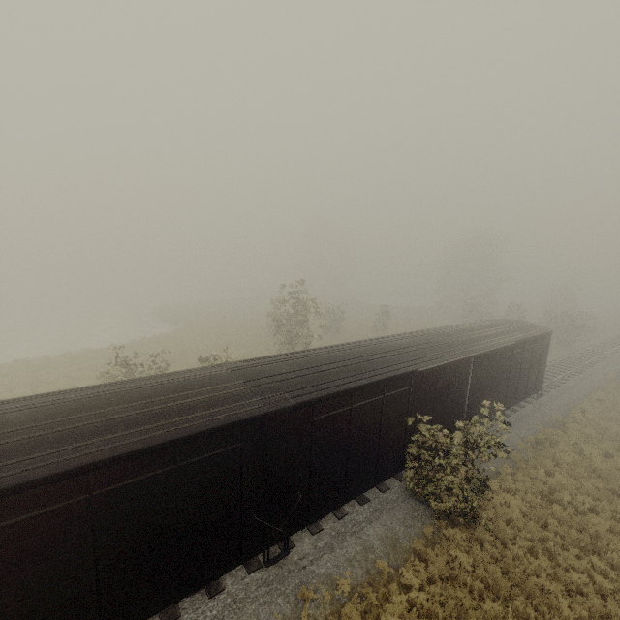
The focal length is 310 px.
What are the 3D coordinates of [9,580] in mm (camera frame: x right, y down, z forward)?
(-4495, 4046, 4633)

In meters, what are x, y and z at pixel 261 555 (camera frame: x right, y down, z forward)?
(-1.36, 6.82, 8.61)

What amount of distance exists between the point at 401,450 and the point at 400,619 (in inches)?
162

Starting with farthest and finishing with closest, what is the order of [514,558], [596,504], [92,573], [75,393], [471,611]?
[596,504] > [514,558] > [471,611] > [75,393] > [92,573]

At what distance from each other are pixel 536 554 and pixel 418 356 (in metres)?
7.00

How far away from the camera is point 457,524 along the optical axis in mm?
10516

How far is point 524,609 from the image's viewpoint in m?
8.01

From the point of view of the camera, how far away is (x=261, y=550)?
7.47 metres

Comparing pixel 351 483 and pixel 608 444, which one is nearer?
pixel 351 483

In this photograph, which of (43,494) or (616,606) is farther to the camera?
(616,606)

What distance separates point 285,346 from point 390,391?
14416mm

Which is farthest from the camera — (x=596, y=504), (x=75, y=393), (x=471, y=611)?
(x=596, y=504)

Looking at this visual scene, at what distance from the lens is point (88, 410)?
6.13 m

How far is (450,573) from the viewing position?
8961 millimetres

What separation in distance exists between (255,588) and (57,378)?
64.6 ft

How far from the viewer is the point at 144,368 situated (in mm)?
15844

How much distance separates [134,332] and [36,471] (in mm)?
33656

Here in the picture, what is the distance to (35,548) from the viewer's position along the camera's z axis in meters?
4.76

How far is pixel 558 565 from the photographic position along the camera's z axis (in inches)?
371

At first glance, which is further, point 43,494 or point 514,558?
point 514,558

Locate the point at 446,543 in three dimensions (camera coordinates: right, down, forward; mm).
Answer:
(4319, 7423, 9836)

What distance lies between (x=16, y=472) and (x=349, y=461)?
7.23 meters

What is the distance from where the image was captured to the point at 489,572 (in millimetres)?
8750
